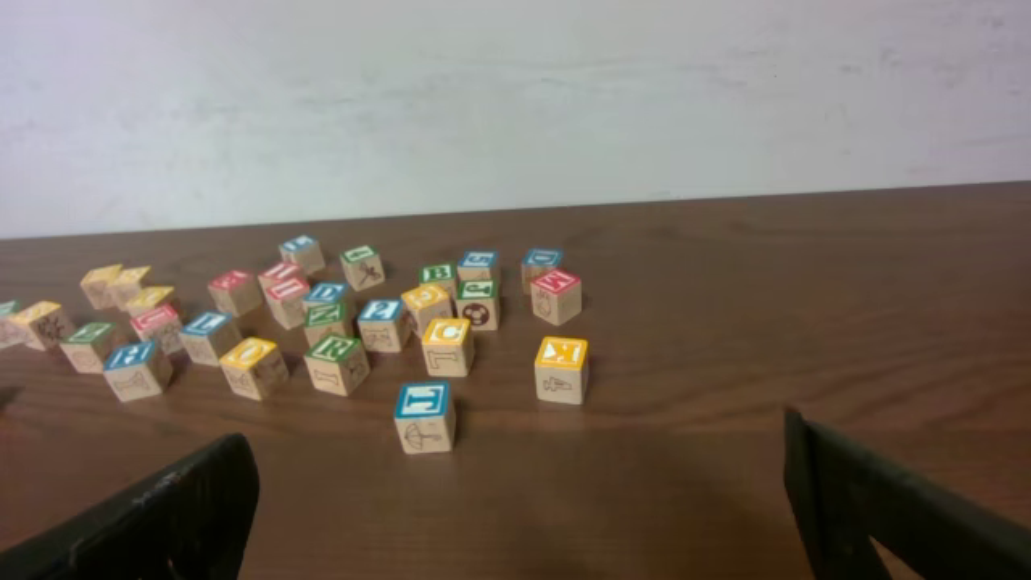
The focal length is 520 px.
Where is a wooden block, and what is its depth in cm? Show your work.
Location: (255, 371)
Edges: (243, 342), (268, 397)
Apparent size = sqrt((268 - 243)^2 + (397 - 342)^2) = 60 px
Real size: about 4.4 cm
Depth = focal length * real size / apparent size = 520 * 4.4 / 60 = 38.1 cm
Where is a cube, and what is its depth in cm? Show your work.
Location: (448, 352)
Edges: (422, 348), (472, 348)
Apparent size = 472 - 422 = 50 px
Real size: about 3.5 cm
Depth = focal length * real size / apparent size = 520 * 3.5 / 50 = 36.4 cm
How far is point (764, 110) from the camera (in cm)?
54.2
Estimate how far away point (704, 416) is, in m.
0.320
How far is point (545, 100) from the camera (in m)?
0.556
